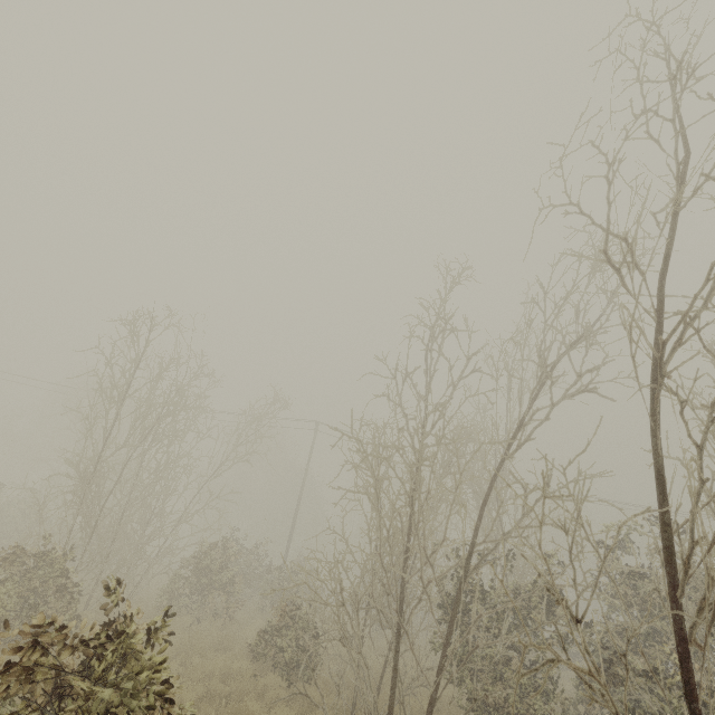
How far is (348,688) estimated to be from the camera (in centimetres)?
1131

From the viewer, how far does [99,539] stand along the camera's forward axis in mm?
13641

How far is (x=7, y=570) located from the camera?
879cm

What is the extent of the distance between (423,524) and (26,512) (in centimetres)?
2512

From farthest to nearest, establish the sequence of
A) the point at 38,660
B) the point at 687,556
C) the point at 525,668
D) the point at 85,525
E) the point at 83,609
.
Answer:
the point at 83,609 > the point at 85,525 > the point at 525,668 > the point at 38,660 > the point at 687,556

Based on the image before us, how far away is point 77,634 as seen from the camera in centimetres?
386

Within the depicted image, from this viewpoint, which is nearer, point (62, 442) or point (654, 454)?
point (654, 454)

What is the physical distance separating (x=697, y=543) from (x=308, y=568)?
90.7ft

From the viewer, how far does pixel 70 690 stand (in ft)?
13.7

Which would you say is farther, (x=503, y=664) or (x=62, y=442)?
(x=62, y=442)

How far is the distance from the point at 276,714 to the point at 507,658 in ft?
19.0

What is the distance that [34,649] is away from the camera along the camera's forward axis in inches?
130

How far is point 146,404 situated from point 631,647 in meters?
16.6

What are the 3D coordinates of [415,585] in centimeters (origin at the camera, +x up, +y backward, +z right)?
(-659, -1031, 166)

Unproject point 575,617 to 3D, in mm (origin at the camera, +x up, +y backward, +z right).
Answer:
(-2147, -2955, 1805)

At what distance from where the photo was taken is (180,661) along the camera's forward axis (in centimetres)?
1048

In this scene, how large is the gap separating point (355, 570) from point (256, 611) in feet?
109

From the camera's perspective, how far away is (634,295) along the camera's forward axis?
13.3 feet

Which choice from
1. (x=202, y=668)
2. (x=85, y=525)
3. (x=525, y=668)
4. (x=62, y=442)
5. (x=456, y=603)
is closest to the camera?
(x=456, y=603)

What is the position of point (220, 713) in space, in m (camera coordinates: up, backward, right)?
(-8.37, -8.41, -3.22)

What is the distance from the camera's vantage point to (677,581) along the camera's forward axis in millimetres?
3270

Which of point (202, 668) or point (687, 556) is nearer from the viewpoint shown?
point (687, 556)
